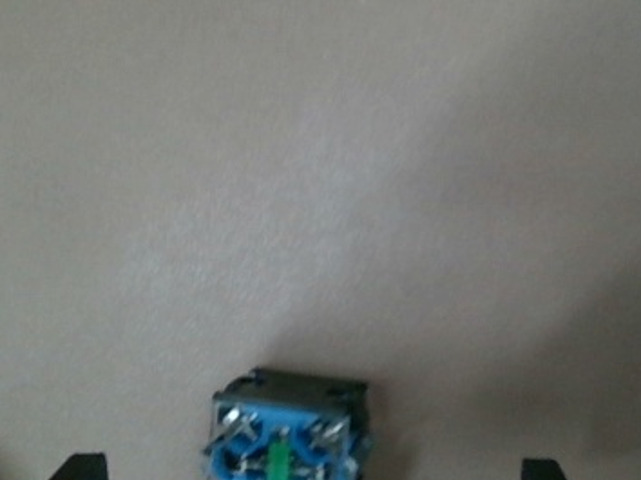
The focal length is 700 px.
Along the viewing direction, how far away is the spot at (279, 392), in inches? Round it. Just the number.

7

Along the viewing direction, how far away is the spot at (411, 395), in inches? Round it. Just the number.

7

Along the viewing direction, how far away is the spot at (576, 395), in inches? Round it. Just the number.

7

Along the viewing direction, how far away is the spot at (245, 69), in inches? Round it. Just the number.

7

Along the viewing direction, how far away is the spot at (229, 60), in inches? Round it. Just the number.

7

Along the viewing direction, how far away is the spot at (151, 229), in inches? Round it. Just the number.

8

